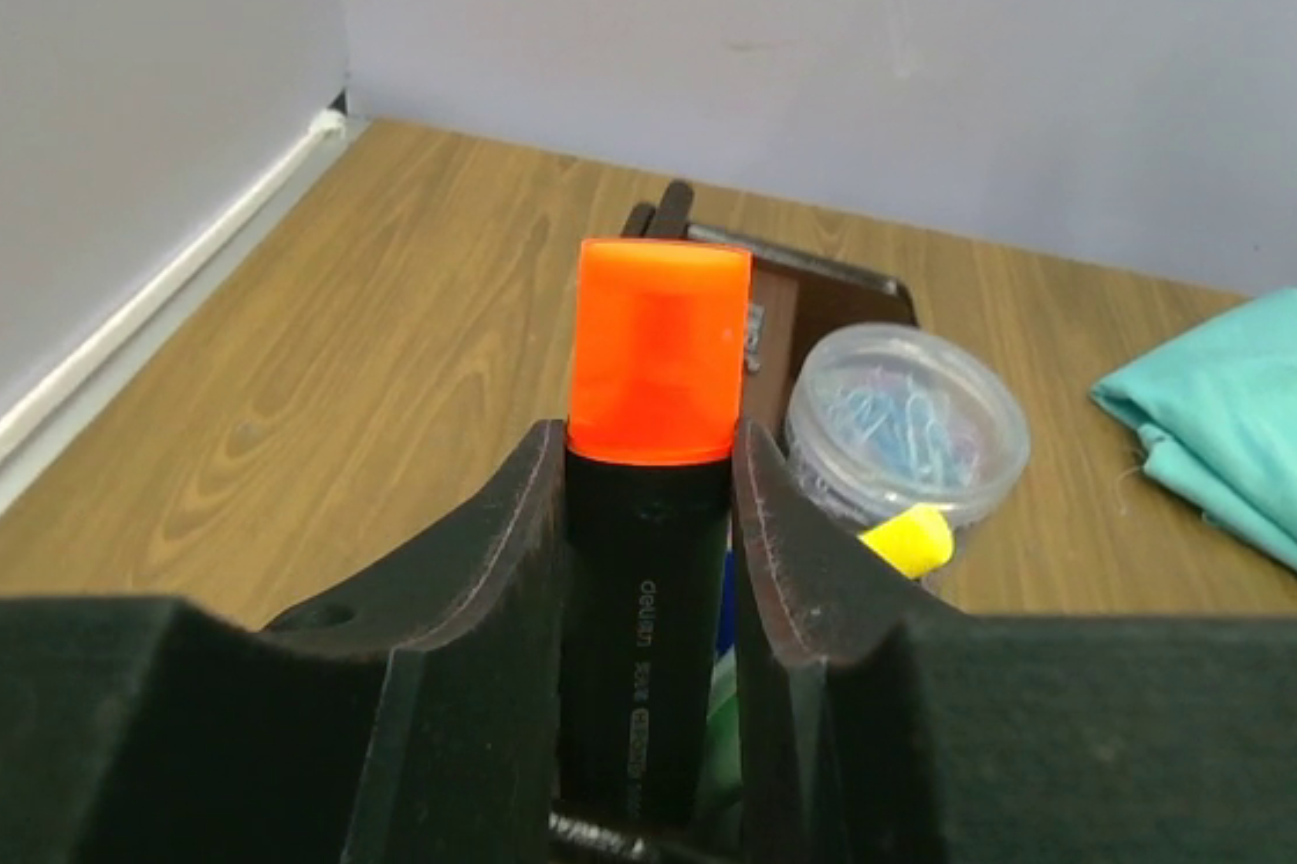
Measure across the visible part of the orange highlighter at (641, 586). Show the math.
Actual size ≈ 9.5 cm
Opposite edges: (625, 818), (667, 243)
Size in the image = √((667 − 625)² + (818 − 243)²) = 577 px
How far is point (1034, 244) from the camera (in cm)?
62.8
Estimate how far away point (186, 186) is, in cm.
45.7
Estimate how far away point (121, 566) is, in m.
0.31
